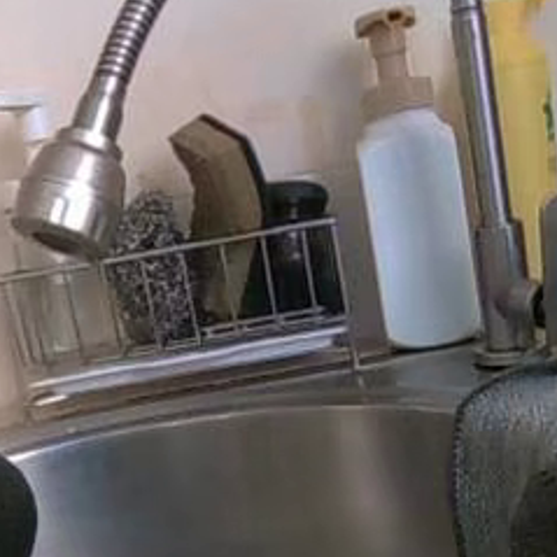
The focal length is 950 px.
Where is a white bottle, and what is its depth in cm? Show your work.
Pixel: (409, 147)
Edges: (385, 11), (437, 345)
Span in pixels = √((437 − 385)² + (345 − 11)²) = 338 px
True span ≈ 19.4 cm
Distance from the camera = focal length × true span ÷ span in pixels = 950 × 19.4 ÷ 338 = 54.5 cm
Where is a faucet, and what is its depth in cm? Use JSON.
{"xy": [66, 208], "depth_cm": 35.8}
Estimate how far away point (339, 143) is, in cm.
60.4
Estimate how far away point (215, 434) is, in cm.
54.3
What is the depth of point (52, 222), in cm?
35.5
